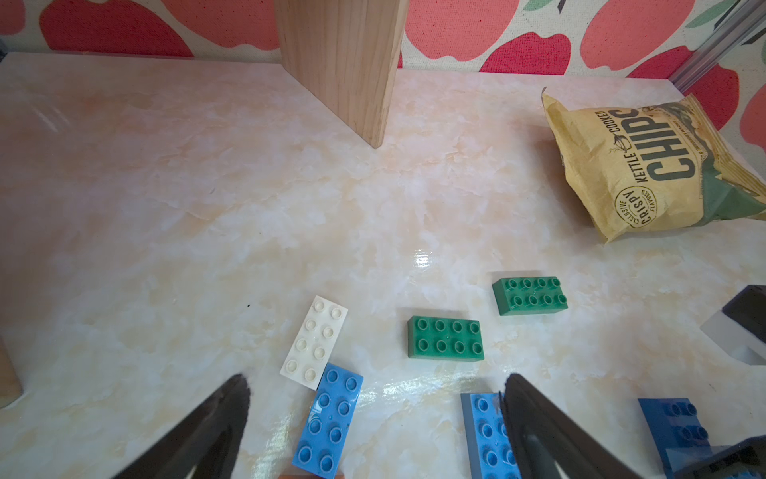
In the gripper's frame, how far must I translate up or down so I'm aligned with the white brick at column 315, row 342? 3.4 inches down
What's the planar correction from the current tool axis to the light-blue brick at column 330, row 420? 1.4 inches left and 4.6 inches down
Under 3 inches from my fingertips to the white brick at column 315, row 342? no
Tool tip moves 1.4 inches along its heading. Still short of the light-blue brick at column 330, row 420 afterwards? yes
